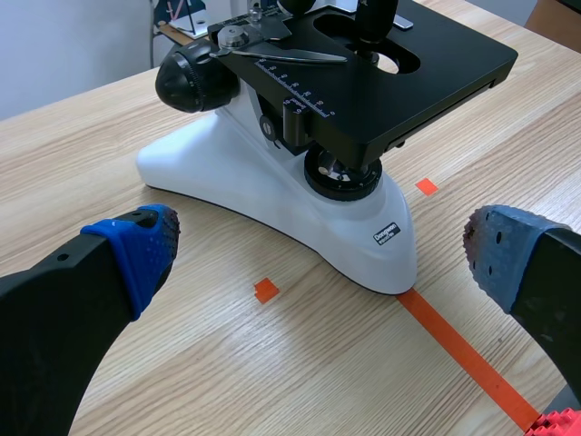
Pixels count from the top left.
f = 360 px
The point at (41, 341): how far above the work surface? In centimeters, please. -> 22.8 centimeters
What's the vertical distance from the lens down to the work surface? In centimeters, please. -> 29.6 centimeters
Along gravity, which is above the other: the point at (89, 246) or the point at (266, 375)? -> the point at (89, 246)
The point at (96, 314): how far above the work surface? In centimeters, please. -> 21.7 centimeters
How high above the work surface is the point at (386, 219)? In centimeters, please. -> 6.0 centimeters
